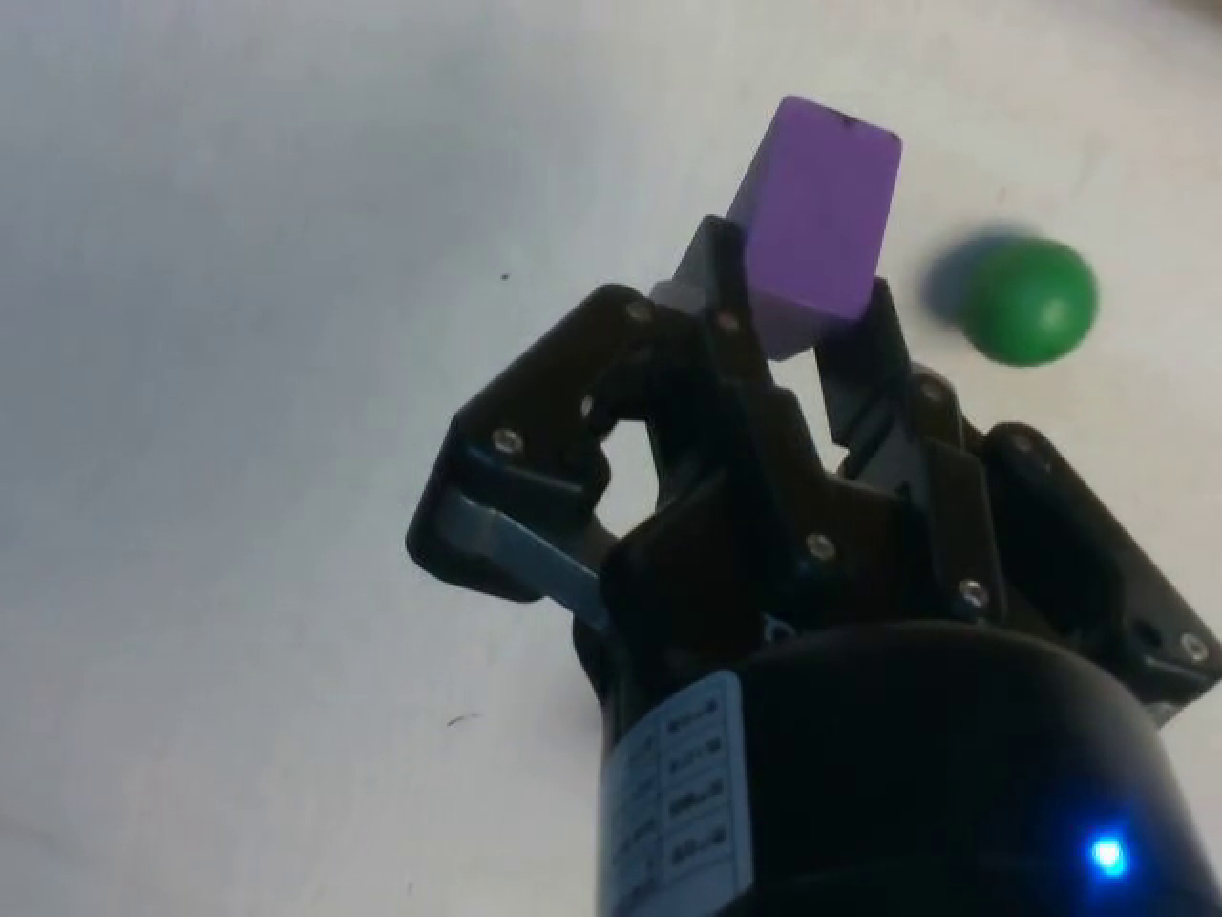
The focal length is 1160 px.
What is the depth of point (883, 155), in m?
0.22
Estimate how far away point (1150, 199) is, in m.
0.39
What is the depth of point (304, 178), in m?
0.37
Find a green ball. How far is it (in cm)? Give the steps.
Pixel: (1033, 295)
Endpoints: (1030, 239), (1030, 365)
Size in pixels = 365 - 239 = 126 px
True size: about 4.2 cm
Depth = focal length * true size / size in pixels = 1160 * 4.2 / 126 = 38.7 cm
